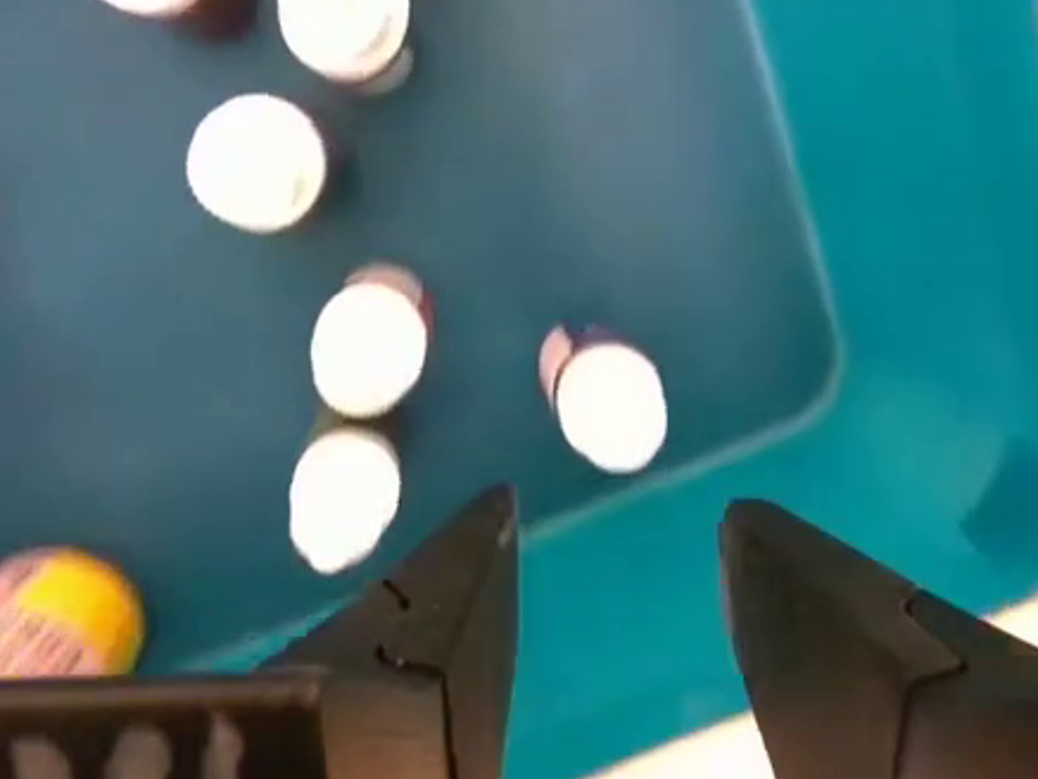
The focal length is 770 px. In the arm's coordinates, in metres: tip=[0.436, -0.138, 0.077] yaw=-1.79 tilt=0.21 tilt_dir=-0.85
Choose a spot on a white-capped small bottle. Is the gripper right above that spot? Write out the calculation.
White-capped small bottle: at (609, 400)
Where the gripper would land: (608, 484)
Error right in the picture ≈ 0.000 m
Error up in the picture ≈ 0.013 m
Picture right, in the arm's axes = (cos(yaw), sin(yaw)) = (cos(-1.79), sin(-1.79)) = (-0.217, -0.976)
Picture up, in the arm's axes = (-sin(yaw), cos(yaw)) = (0.976, -0.217)
Move = error right × picture right + error up × picture up = 0.000 × (-0.217, -0.976) + 0.013 × (0.976, -0.217) = (0.013, -0.003) m
Target = tip + move = (0.436, -0.138) + (0.013, -0.003) = (0.449, -0.141) m
Length of the move = √(0.013² + (-0.003)²) = 0.013 m
Lined up (within 0.02 m)? 0.013 < 0.02, so yes
